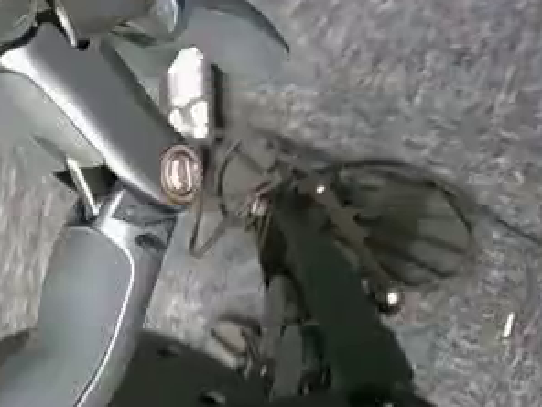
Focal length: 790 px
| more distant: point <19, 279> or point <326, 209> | point <19, 279> |
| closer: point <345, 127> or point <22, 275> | point <345, 127> |
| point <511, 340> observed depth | 738 mm |
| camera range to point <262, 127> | 755 mm |
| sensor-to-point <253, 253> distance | 793 mm |
